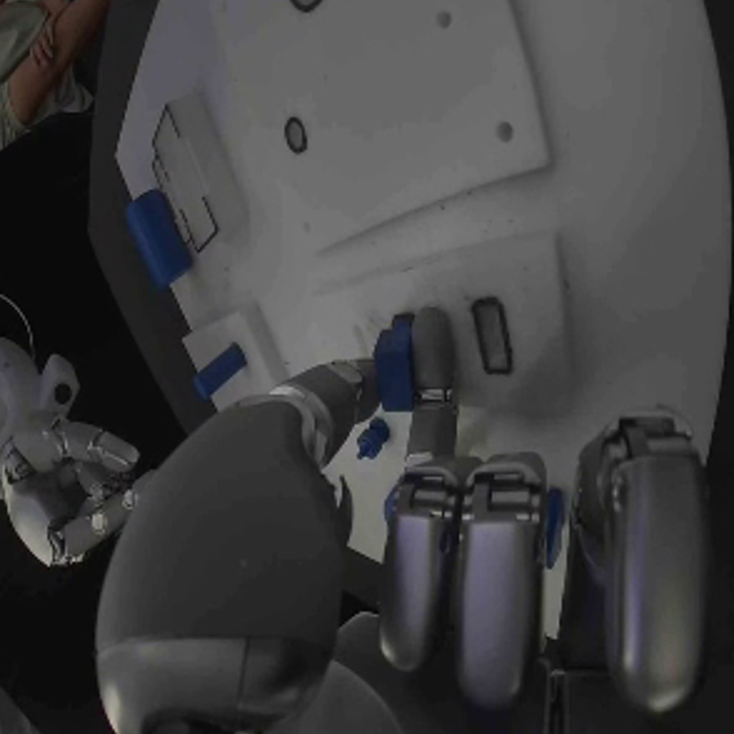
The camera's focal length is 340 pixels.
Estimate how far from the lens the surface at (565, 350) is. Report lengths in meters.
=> 0.100
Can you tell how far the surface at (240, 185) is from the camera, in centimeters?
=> 17.7
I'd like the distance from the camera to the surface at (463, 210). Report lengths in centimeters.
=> 11.1
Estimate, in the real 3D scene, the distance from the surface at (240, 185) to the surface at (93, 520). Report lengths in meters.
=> 0.249
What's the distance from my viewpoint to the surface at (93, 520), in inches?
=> 8.7
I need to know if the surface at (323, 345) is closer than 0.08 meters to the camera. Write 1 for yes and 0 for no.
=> 0
